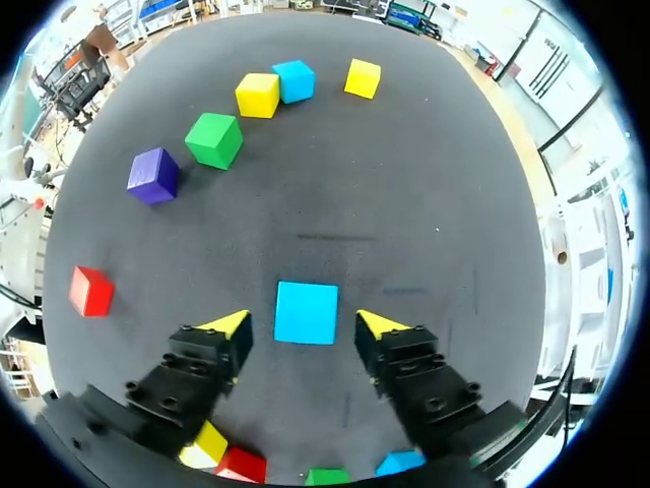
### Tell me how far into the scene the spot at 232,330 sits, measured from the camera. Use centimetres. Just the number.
8.6

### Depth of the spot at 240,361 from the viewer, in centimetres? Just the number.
8.8

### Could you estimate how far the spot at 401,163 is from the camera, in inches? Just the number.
6.5

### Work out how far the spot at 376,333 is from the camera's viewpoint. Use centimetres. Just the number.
7.9

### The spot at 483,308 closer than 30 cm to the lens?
yes

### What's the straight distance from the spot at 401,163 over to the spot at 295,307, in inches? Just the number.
5.7

